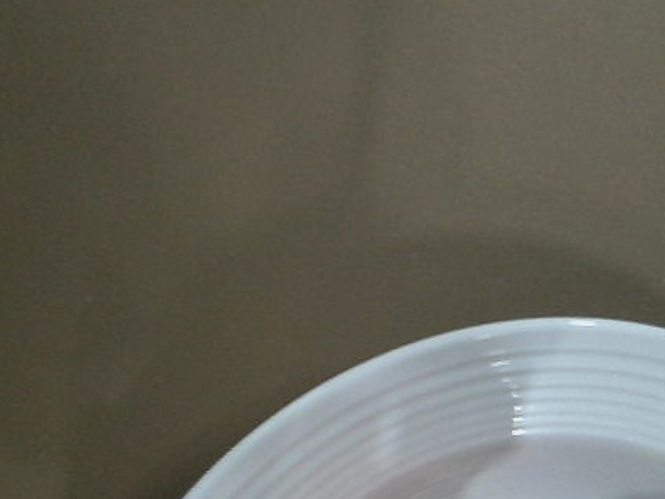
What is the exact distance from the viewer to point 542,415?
0.170 m

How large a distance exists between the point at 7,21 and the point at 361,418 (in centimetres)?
12.8

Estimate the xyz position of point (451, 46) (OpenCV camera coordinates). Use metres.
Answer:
(0.032, -0.054, 0.193)

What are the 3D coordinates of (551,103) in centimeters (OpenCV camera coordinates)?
(6.0, -4.0, 19.7)

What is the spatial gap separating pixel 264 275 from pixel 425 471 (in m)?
0.064

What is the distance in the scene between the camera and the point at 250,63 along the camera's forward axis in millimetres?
188

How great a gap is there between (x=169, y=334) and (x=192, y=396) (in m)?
0.017

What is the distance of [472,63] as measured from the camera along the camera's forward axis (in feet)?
0.636

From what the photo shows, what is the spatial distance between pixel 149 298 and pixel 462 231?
85 millimetres

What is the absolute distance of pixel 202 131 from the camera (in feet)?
0.615

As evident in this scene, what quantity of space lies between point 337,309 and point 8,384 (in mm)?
85

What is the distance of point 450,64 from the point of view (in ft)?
0.634

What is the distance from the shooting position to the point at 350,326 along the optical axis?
0.634 ft

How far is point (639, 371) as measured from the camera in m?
0.168

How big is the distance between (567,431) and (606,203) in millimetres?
66

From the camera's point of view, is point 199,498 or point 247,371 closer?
point 199,498

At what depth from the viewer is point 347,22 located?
0.623ft

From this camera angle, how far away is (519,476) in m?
0.179

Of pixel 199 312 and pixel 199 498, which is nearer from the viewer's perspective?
pixel 199 498

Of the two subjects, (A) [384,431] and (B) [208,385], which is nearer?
(A) [384,431]

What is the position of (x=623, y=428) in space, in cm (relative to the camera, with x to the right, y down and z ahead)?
(7.1, 4.3, 17.2)
